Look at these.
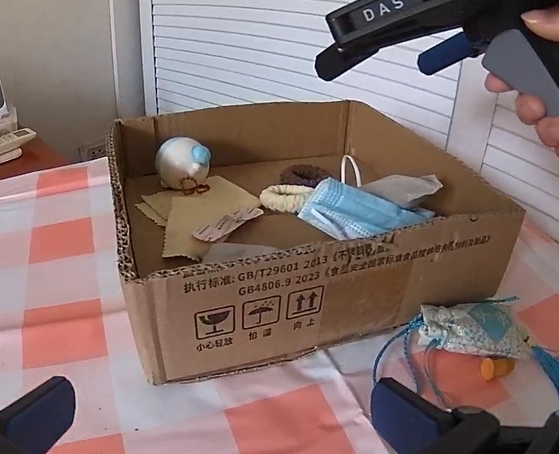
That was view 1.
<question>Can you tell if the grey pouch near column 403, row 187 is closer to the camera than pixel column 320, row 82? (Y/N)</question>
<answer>Y</answer>
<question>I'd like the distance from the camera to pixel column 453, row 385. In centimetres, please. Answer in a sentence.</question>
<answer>The depth is 24.6 cm.</answer>
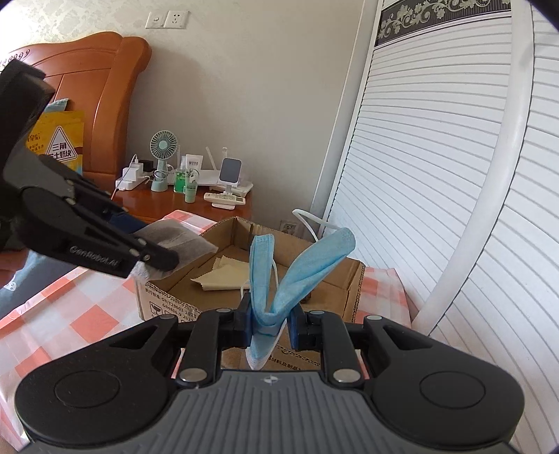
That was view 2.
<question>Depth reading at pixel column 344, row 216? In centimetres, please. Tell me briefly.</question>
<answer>About 92.9 cm from the camera.</answer>
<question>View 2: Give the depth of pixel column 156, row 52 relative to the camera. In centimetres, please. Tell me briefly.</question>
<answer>76.2 cm.</answer>
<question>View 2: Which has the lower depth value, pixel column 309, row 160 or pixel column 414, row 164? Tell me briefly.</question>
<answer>Pixel column 414, row 164.</answer>
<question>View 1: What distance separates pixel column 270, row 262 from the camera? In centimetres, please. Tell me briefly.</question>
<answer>About 21.0 cm.</answer>
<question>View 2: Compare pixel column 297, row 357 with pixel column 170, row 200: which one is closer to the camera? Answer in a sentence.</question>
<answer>Pixel column 297, row 357 is nearer.</answer>
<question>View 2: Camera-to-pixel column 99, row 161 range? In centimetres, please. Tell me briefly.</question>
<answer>Around 76.0 cm.</answer>
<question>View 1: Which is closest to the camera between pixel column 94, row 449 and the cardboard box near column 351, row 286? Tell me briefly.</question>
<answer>Looks like pixel column 94, row 449.</answer>
